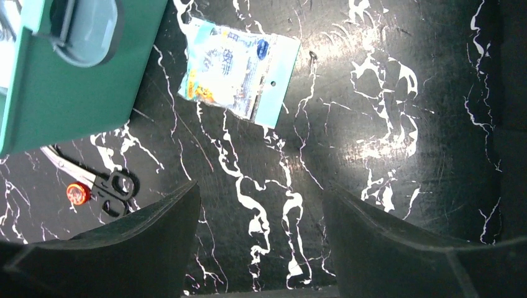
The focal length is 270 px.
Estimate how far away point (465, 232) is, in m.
0.24
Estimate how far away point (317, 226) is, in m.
0.27
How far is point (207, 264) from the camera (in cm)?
30.3
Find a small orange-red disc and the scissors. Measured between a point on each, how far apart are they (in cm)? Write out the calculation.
Small orange-red disc: at (77, 192), depth ≈ 30.3 cm
Scissors: at (112, 197), depth ≈ 30.0 cm
Difference in the image plane ≈ 4.2 cm
Depth difference = 30.3 - 30.0 = 0.3 cm
Distance = sqrt(difference in the image plane^2 + depth difference^2) = sqrt(4.2^2 + 0.3^2) = 4.2 cm
